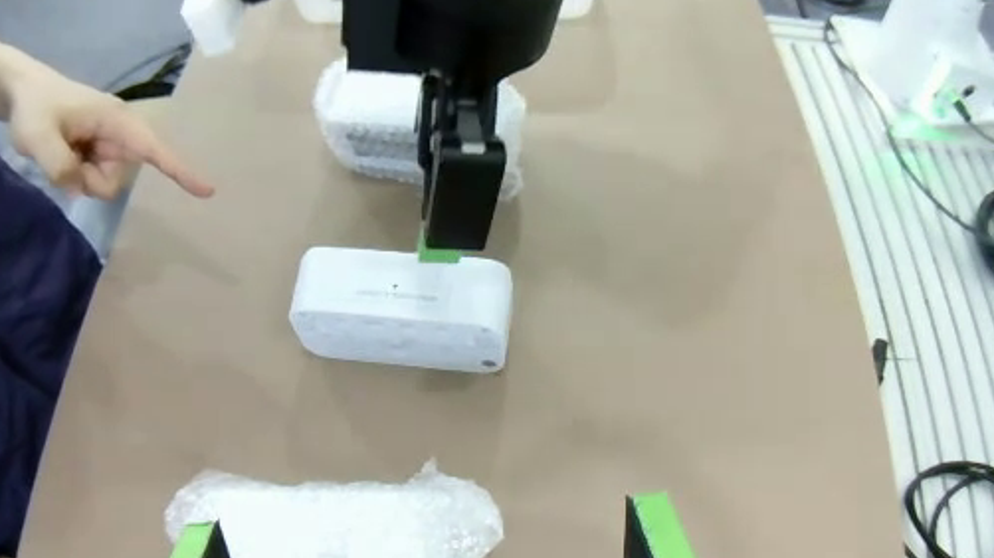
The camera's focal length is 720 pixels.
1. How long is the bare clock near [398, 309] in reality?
About 0.131 m
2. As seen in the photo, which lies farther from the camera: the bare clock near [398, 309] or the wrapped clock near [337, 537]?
The bare clock
